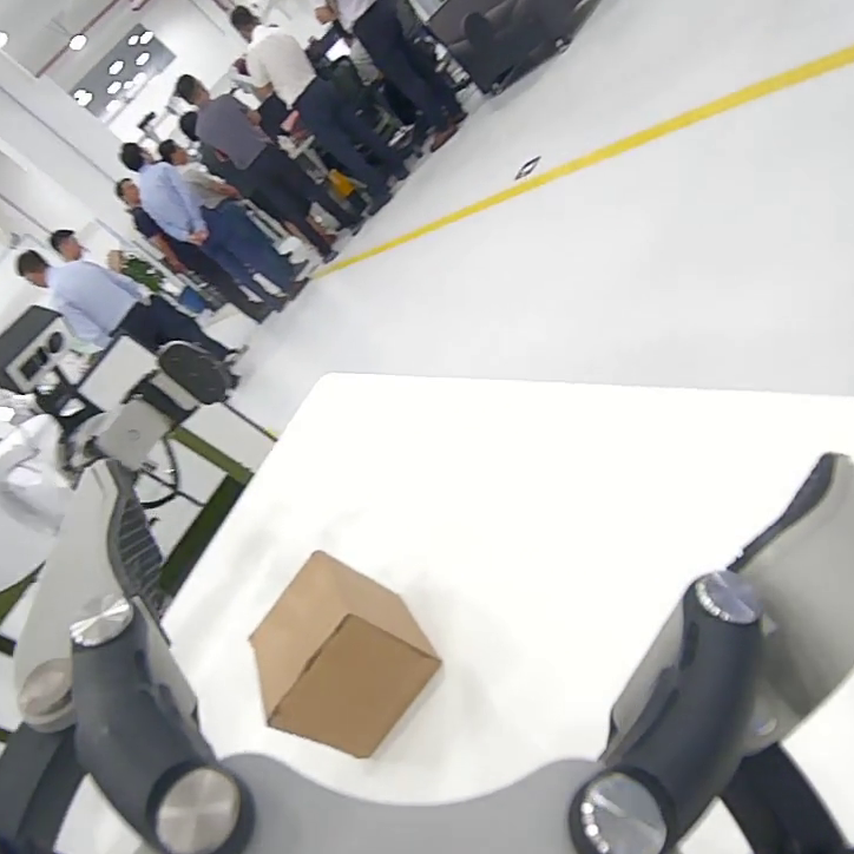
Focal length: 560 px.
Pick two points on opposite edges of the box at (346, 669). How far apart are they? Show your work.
True size ≈ 11.4 cm
Edge pixels: (269, 612), (404, 713)
Size in the image = sqrt((404 - 269)^2 + (713 - 612)^2) = 169 px
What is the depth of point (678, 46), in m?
2.277
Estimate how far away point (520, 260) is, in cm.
211.7
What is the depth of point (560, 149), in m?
2.465
